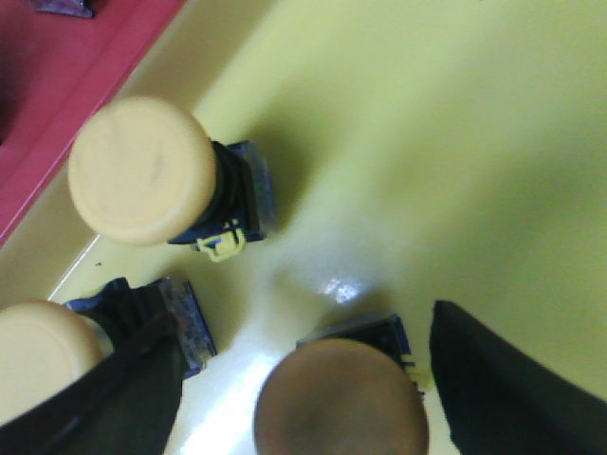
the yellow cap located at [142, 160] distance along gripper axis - 0.5 inches
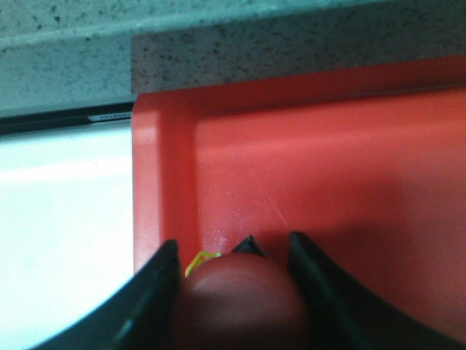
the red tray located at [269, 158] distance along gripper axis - 3.0 inches
